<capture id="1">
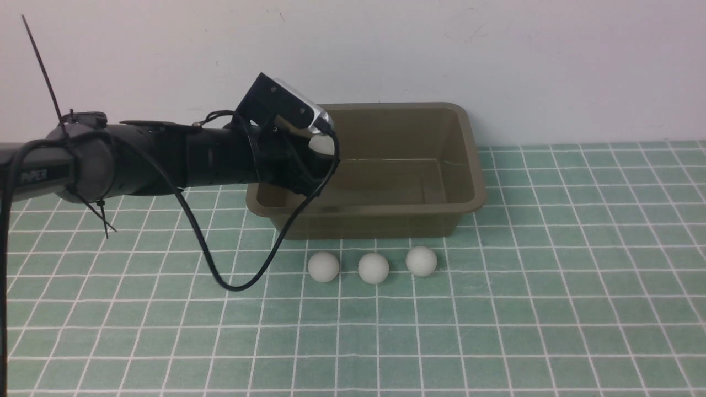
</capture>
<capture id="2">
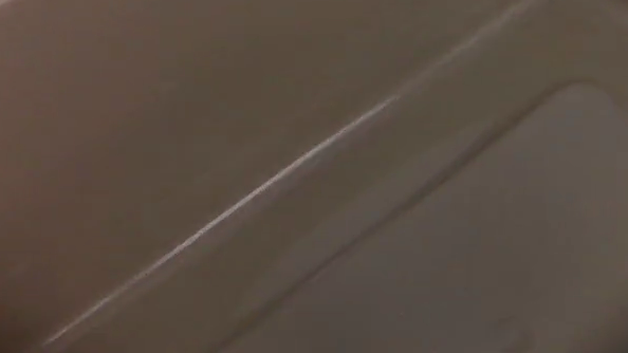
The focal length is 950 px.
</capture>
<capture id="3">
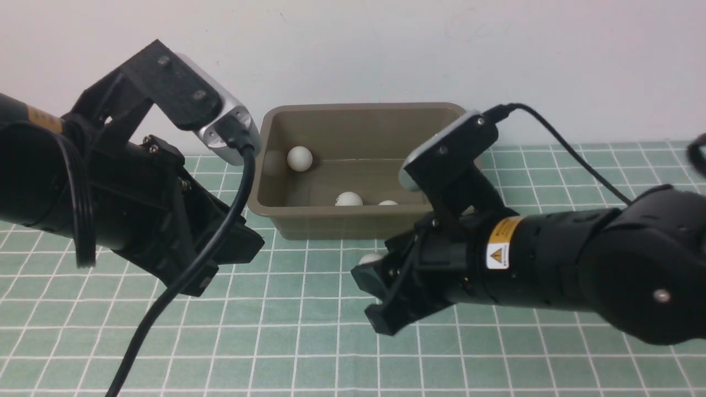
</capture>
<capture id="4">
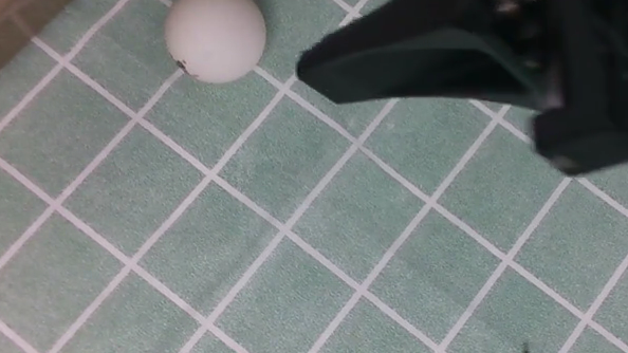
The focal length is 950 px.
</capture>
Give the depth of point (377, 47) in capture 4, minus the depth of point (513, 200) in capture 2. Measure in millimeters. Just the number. -58
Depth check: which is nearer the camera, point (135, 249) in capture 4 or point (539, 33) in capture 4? point (539, 33) in capture 4
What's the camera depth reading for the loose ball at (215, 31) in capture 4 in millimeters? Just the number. 374
